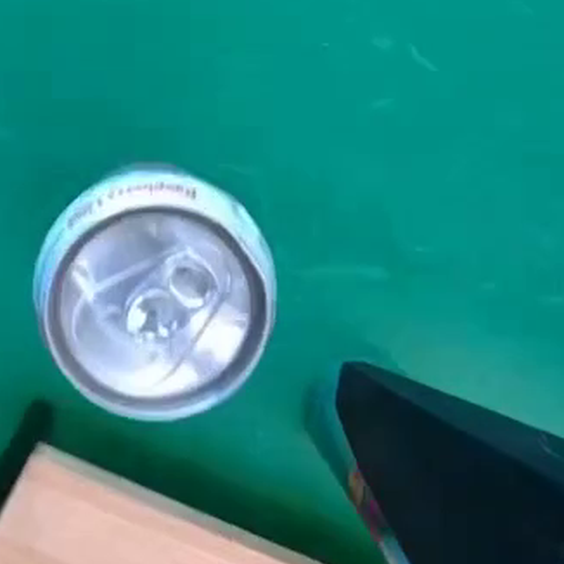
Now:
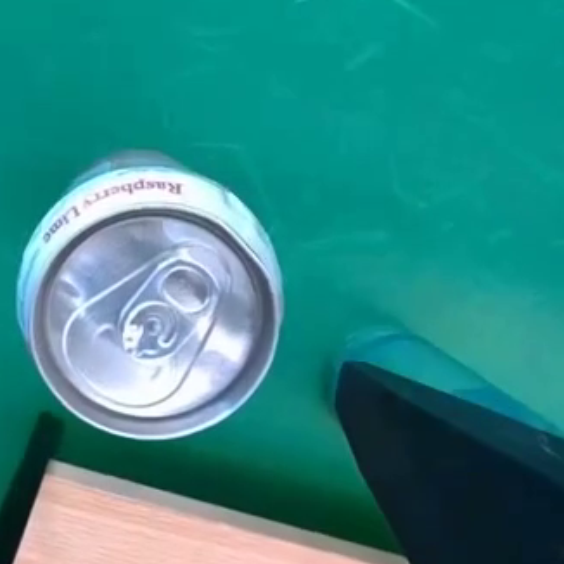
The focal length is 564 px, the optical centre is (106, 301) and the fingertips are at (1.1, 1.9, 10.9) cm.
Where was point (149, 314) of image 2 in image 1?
[153, 303]
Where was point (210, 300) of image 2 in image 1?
[209, 296]
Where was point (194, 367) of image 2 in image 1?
[187, 356]
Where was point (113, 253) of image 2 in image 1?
[128, 244]
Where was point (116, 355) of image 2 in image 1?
[118, 337]
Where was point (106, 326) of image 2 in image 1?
[112, 309]
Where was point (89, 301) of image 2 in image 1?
[99, 286]
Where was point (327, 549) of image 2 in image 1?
[286, 560]
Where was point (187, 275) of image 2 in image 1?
[191, 272]
